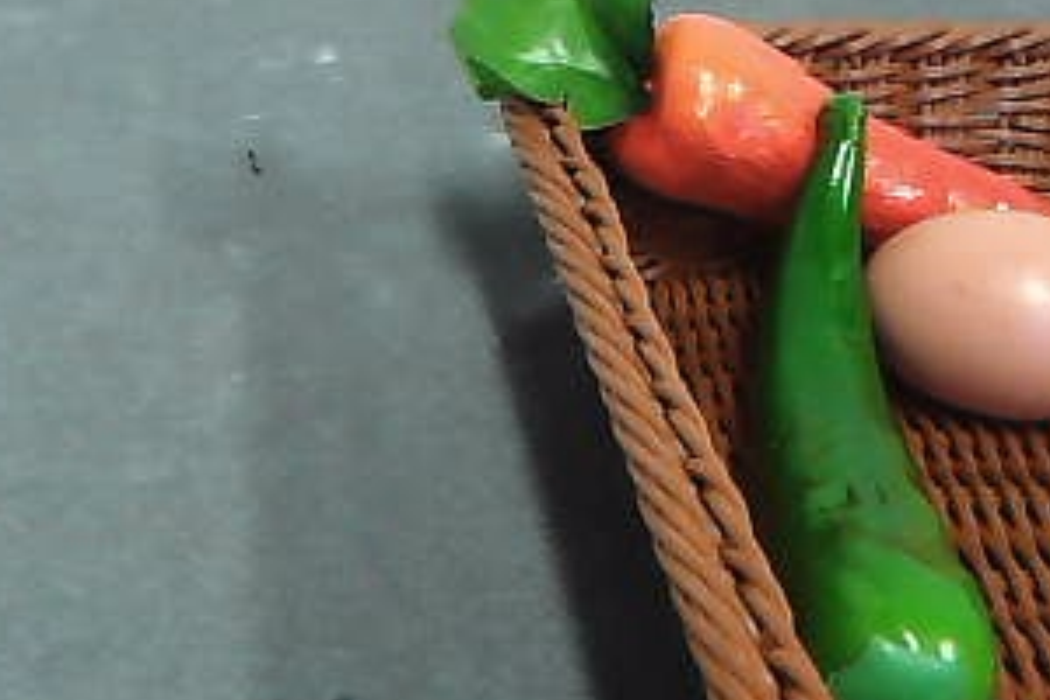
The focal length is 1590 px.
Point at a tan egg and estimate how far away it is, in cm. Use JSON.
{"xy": [1013, 313], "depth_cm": 32.6}
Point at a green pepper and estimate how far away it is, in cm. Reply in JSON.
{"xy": [890, 607], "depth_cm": 24.9}
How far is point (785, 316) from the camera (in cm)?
33.8
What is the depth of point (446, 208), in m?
0.455
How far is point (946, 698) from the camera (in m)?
0.243
